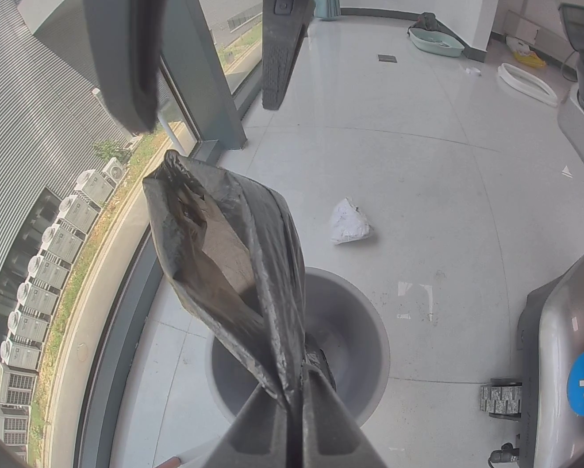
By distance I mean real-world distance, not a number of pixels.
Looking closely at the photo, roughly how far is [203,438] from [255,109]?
118.2 cm

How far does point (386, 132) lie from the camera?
791 millimetres

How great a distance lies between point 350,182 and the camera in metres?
0.683

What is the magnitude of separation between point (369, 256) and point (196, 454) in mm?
627

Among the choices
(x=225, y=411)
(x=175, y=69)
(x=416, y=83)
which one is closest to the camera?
(x=225, y=411)

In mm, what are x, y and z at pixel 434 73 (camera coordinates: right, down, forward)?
(821, -933, 1052)

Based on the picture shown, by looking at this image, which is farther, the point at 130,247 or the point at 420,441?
the point at 130,247

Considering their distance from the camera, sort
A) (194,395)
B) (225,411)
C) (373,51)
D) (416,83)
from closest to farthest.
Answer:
(225,411) → (194,395) → (416,83) → (373,51)

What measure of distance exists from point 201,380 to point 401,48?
6.888ft

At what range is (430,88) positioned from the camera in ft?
3.134

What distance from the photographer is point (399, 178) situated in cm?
67.1

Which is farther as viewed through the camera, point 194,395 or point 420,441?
point 194,395

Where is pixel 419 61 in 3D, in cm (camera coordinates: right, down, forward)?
(80.4, -109.7, 115.0)

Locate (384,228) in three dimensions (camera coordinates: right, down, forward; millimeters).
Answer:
(247, -17, 591)

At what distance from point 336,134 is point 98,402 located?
1109 millimetres

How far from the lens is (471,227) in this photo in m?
0.557

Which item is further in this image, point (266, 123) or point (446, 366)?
point (266, 123)

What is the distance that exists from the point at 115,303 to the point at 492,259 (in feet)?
3.390

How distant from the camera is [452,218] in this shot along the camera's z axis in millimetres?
578

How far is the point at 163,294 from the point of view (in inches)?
22.35

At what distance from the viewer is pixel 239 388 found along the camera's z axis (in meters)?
0.274

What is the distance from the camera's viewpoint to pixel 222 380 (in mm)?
253

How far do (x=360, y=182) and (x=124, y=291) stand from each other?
2.460 feet
